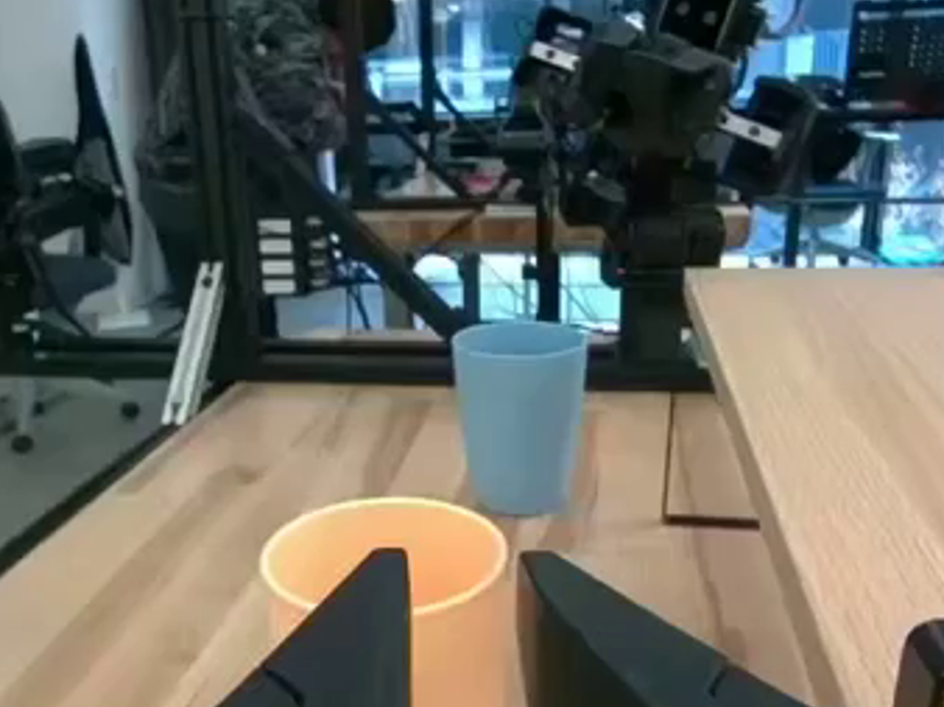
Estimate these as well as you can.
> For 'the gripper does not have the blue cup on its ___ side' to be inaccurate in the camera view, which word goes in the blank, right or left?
right
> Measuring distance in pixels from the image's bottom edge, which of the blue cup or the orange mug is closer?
the orange mug
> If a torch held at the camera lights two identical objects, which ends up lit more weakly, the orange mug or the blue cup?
the blue cup
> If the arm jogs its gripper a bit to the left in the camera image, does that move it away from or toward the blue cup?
away from
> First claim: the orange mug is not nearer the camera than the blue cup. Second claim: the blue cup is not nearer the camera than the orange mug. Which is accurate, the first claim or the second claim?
the second claim
